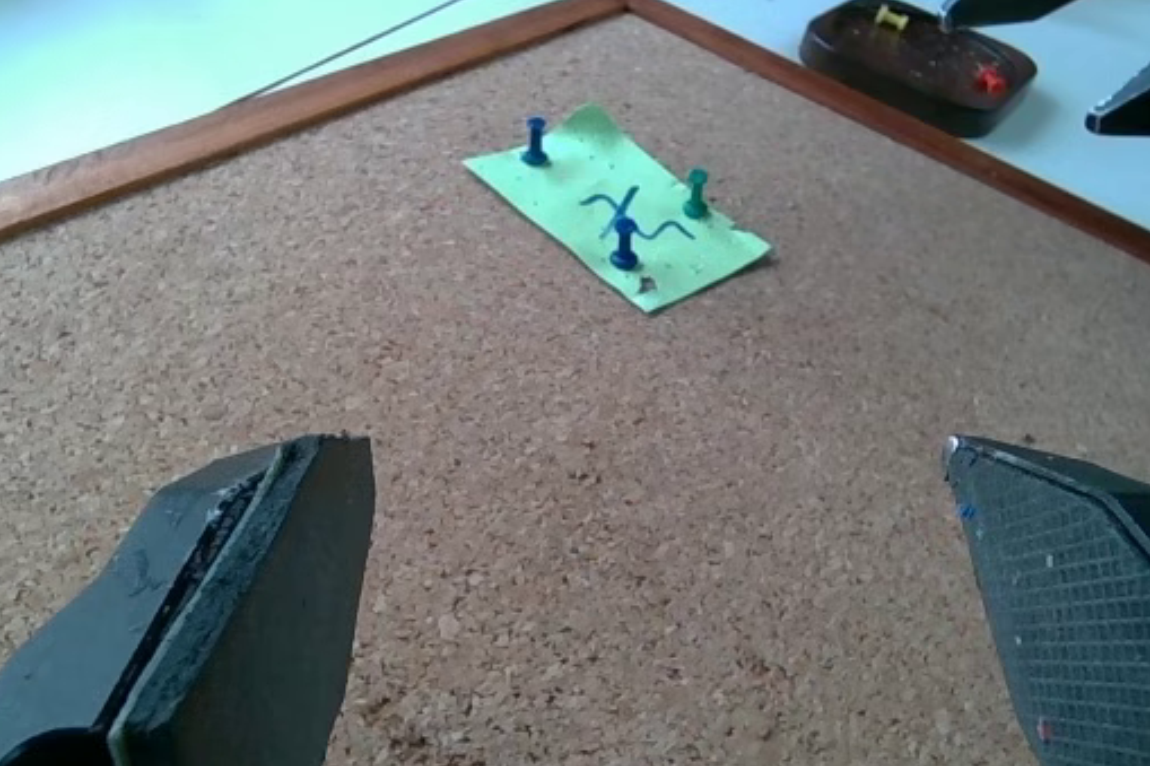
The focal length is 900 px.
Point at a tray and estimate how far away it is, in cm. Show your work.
Location: (922, 62)
Edges: (817, 17), (1015, 105)
Apparent size = √((1015 − 817)² + (105 − 17)²) = 217 px
Physical size ≈ 8.9 cm
Depth = focal length × physical size ÷ apparent size = 900 × 8.9 ÷ 217 = 36.9 cm
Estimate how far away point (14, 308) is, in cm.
19.0
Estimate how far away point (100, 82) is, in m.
0.284
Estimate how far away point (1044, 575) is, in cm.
8.6
